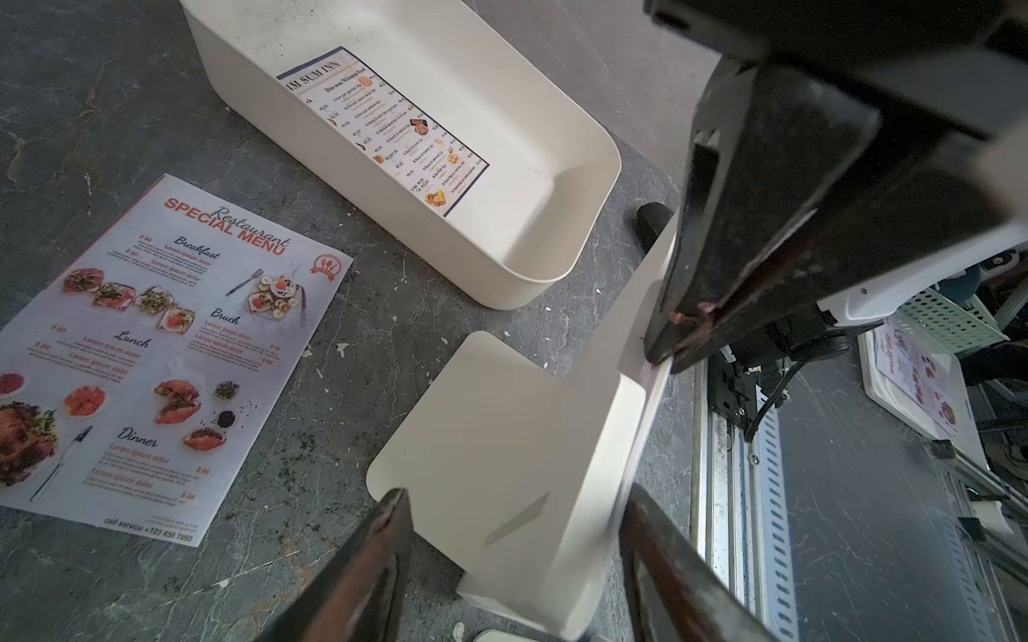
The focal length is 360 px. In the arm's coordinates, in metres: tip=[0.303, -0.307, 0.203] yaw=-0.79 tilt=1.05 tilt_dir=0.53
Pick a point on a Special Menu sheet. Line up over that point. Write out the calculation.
Special Menu sheet: at (151, 353)
Spot straight below the gripper: (405, 523)
Gap right in the image: about -0.168 m
Gap up in the image: about 0.085 m
Image right, in the arm's axes = (cos(yaw), sin(yaw)) = (cos(-0.79), sin(-0.79)) = (0.704, -0.710)
Image up, in the arm's axes = (-sin(yaw), cos(yaw)) = (0.710, 0.704)
Move = gap right * image right + gap up * image up = -0.168 * (0.704, -0.710) + 0.085 * (0.710, 0.704) = (-0.058, 0.179) m
Goal = tip + move = (0.303, -0.307) + (-0.058, 0.179) = (0.245, -0.128) m
Distance to move = sqrt((-0.058)^2 + 0.179^2) = 0.188 m
Lined up before the move (within 0.02 m)? 0.188 >= 0.02, so no
